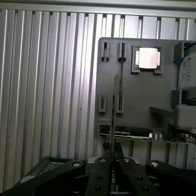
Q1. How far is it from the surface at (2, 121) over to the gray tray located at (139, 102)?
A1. 12.1 in

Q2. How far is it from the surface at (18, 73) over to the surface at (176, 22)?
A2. 14.4 in

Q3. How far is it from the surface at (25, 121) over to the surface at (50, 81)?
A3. 4.1 in

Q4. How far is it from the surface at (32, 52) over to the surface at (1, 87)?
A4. 4.2 in

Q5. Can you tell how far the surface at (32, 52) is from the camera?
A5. 14.1 in

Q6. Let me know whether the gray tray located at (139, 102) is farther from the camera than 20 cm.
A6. yes

